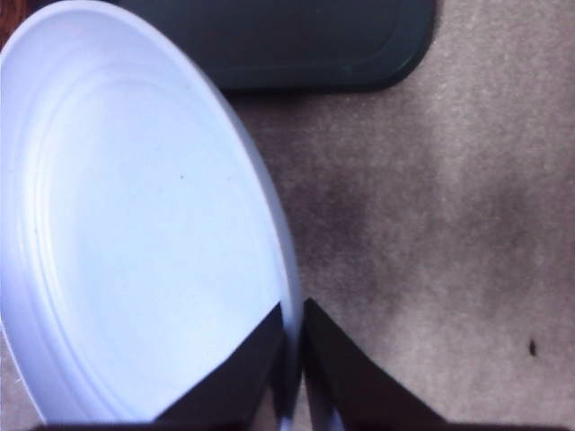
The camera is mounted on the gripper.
the camera and the plate @ (134, 225) less than 250 millimeters apart? Answer: Yes
What's the distance to pixel (531, 361) from the camera position, in millimeters? Answer: 140 millimeters
What's the camera's distance to pixel (104, 388), in millimeters? Answer: 197 millimeters
